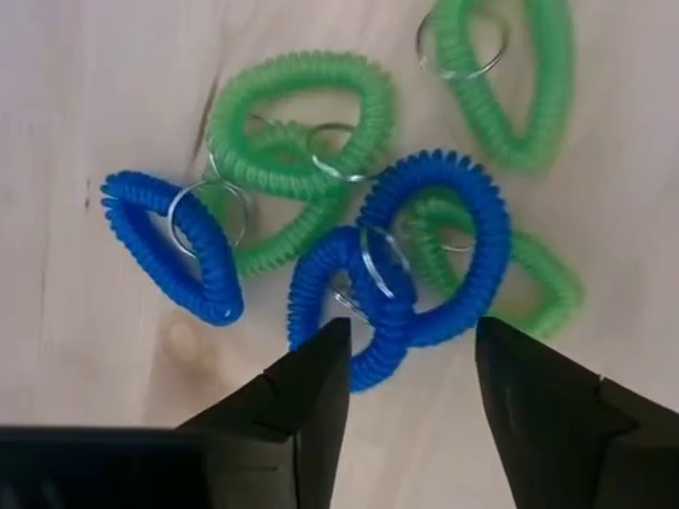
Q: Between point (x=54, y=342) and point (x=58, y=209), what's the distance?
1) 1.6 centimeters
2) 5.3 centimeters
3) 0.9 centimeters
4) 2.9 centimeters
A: 2
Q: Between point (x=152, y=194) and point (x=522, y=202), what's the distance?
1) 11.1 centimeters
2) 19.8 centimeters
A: 1
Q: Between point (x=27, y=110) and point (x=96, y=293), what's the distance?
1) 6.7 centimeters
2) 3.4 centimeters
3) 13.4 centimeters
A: 1
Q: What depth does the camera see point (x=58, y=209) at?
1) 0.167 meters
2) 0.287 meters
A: 1
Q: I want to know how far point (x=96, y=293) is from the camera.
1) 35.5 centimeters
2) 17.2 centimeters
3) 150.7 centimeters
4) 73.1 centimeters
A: 2
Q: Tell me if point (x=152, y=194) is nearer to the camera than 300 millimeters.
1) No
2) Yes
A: 2
